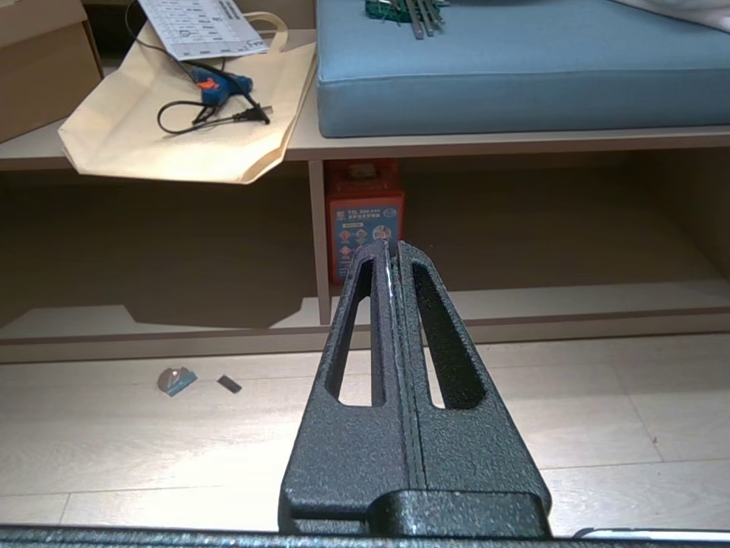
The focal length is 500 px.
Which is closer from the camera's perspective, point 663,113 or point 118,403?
point 663,113

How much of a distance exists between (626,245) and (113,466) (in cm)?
105.9

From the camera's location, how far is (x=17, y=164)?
25.21 inches

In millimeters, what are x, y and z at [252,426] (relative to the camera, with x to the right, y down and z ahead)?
(-191, 255, 821)

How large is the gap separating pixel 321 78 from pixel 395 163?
29.7cm

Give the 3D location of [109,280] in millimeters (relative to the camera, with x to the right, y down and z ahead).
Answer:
(-509, 12, 961)

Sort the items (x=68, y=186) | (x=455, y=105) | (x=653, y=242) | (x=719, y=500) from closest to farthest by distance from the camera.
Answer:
1. (x=455, y=105)
2. (x=719, y=500)
3. (x=653, y=242)
4. (x=68, y=186)

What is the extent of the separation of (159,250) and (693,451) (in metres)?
1.04

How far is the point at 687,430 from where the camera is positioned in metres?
0.84

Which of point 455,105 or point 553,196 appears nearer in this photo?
point 455,105

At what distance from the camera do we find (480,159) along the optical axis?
1242 millimetres

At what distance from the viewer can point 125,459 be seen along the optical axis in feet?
2.53

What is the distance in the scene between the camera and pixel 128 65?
0.76m

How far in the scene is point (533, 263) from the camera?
1.02 metres

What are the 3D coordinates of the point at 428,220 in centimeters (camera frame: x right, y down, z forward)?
(14.0, -12.1, 111.5)

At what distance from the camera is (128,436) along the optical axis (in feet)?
2.63

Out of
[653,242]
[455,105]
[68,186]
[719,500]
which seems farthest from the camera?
[68,186]

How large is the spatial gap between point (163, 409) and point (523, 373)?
646 mm

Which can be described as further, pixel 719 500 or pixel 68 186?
pixel 68 186

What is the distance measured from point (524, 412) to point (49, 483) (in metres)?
0.78

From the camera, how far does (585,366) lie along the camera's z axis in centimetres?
92.9

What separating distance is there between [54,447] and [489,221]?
0.94 metres

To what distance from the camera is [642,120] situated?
0.70 meters
